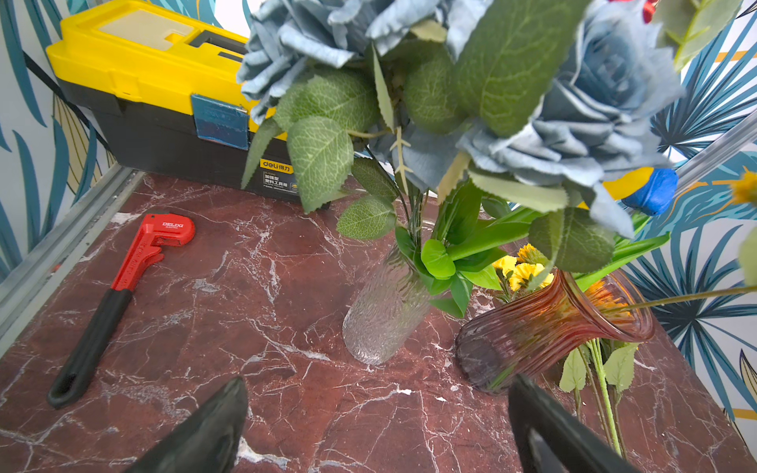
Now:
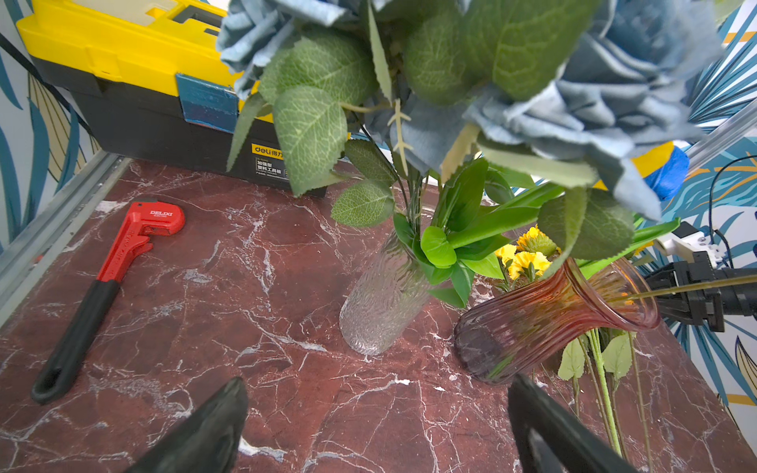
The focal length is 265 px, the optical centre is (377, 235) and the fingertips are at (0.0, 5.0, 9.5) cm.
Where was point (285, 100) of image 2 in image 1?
[299, 128]
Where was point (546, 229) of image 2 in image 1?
[537, 243]
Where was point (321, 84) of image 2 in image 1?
[331, 114]
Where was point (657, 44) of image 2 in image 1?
[621, 88]
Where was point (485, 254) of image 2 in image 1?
[482, 266]
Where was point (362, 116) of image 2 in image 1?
[367, 140]
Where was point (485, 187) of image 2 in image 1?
[482, 202]
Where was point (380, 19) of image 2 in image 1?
[383, 60]
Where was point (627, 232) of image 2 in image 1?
[608, 247]
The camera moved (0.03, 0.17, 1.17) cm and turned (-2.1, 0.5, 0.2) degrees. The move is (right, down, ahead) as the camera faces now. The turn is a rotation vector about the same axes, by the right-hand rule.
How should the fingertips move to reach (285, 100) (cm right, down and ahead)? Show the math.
Match in image 1: (299, 128)
Lens distortion: small
Corrected for the turn = (299, 128) rotated by (2.1, -0.5, -0.2) degrees = (295, 117)
Parallax in y = 117 - 100 = 17 px
Pixels from centre = 117 - 235 = -118 px
Depth = (focal length * move down - pixels from centre * move ahead) / parallax = (265 * 0.17 - (-118) * 1.17) / 17 = (45.05 - (-138.06)) / 17 = 183.11 / 17 = 10.8 cm
Right of the camera: about -3.8 cm
Down from the camera: about -5.2 cm
Offset = (right, down, depth) - fingertips = (-3.8, -5.2, 10.8) - (0.0, 5.0, 9.5) = (-3.8, -10.2, 1.3) cm
Is that point where the fingertips would close? no
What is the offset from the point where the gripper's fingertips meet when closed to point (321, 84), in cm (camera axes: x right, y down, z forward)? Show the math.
Match in image 1: (331, 114)
Lens distortion: small
Corrected for the turn = (331, 114) rotated by (2.1, -0.5, -0.2) degrees = (327, 102)
Parallax in y = 102 - 84 = 18 px
Pixels from centre = 102 - 235 = -133 px
Depth = (focal length * move down - pixels from centre * move ahead) / parallax = (265 * 0.17 - (-133) * 1.17) / 18 = (45.05 - (-155.61)) / 18 = 200.66 / 18 = 11.1 cm
Right of the camera: about -2.4 cm
Down from the camera: about -5.9 cm
Offset = (right, down, depth) - fingertips = (-2.4, -5.9, 11.1) - (0.0, 5.0, 9.5) = (-2.4, -10.9, 1.6) cm
Is that point where the fingertips would close? no
